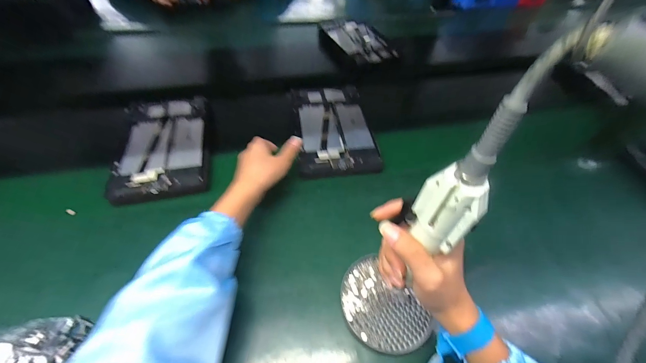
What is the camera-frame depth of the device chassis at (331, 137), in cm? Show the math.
Opposite edges: (333, 88), (341, 175)
Actual span across the view ≈ 17.6 cm
Span in pixels = √((341 − 333)² + (175 − 88)²) = 87 px
Focal length ≈ 270 px
Depth = focal length × actual span ÷ span in pixels = 270 × 17.6 ÷ 87 = 54.6 cm
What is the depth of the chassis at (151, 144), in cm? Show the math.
Opposite edges: (157, 102), (157, 200)
Actual span across the view ≈ 18.4 cm
Span in pixels = 200 − 102 = 98 px
Depth = focal length × actual span ÷ span in pixels = 270 × 18.4 ÷ 98 = 50.7 cm
